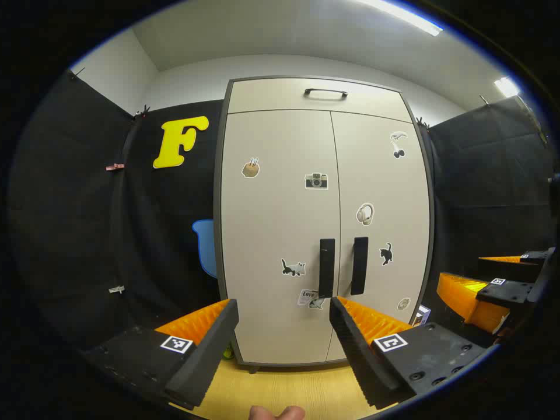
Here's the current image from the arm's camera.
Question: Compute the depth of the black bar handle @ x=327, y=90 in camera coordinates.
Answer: 39.2 cm.

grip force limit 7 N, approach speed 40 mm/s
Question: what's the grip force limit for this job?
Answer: The grip force limit is 7 N.

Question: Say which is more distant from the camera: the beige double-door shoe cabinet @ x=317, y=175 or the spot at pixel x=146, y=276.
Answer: The spot at pixel x=146, y=276.

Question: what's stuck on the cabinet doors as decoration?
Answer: assorted stickers, including cats and a camera

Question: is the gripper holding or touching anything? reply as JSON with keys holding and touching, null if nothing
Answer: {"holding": null, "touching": null}

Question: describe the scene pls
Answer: A wrist or gripper camera faces a closed beige two-door cabinet with black handles and stickers, with dark panels on both sides and a yellow letter F on the left.

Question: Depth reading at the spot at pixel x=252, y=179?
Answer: 39.0 cm.

